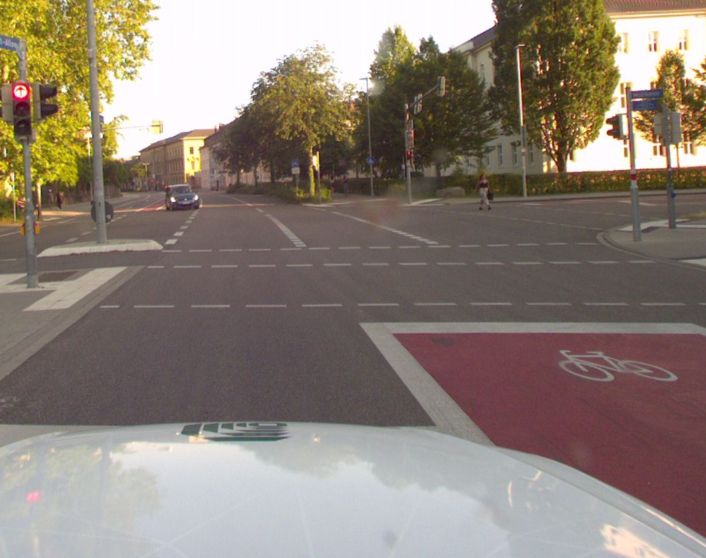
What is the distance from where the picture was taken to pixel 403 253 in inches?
552

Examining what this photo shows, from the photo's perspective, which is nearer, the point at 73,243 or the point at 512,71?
the point at 73,243

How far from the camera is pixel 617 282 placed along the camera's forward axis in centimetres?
1067

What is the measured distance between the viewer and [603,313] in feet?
26.8

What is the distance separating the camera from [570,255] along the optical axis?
14.0 meters

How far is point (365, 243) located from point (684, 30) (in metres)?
50.1

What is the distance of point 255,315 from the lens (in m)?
7.55

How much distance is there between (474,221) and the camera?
77.0 ft

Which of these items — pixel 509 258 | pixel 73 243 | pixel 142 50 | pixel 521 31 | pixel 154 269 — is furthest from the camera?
pixel 521 31

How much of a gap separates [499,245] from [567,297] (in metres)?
6.73

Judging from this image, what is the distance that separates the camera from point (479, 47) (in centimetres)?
6318

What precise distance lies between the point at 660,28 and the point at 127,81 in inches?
1670

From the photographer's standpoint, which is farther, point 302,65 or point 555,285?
point 302,65

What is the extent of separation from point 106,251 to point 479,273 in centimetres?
856

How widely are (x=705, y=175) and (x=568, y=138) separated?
721 cm

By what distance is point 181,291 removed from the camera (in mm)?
8970

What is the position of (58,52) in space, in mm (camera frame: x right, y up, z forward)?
(-17736, 13292, 34962)

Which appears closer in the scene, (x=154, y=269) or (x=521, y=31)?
(x=154, y=269)

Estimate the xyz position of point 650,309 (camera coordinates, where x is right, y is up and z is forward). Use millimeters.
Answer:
(3321, -270, 8521)

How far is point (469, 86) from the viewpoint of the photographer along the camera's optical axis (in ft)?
151

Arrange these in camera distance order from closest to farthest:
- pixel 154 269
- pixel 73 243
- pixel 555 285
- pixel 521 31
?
1. pixel 555 285
2. pixel 154 269
3. pixel 73 243
4. pixel 521 31

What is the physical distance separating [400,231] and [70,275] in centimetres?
1123

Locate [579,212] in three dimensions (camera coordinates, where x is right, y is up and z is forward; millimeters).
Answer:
(8186, 2653, 26486)
